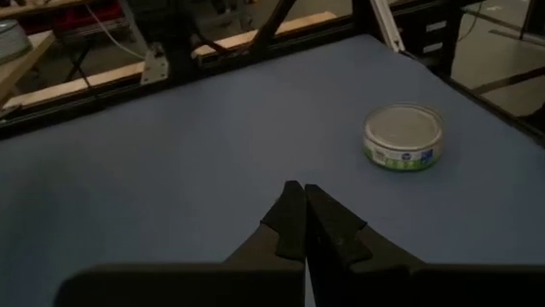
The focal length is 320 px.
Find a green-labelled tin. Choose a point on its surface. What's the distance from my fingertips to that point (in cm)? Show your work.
Where the fingertips would meet: at (309, 200), depth ≈ 11.0 cm
Green-labelled tin: at (402, 137), depth ≈ 32.9 cm
Ahead = object depth - fingertip depth = 32.9 - 11.0 = 21.9 cm
Right of the fingertips ≈ 11.7 cm
Down from the fingertips ≈ -2.7 cm
Straight-line distance = √(ahead² + right² + down²) = √(21.9² + 11.7² + (-2.7)²) = 25.0 cm
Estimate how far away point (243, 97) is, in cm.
51.8
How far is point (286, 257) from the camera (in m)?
0.060
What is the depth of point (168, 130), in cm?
48.0
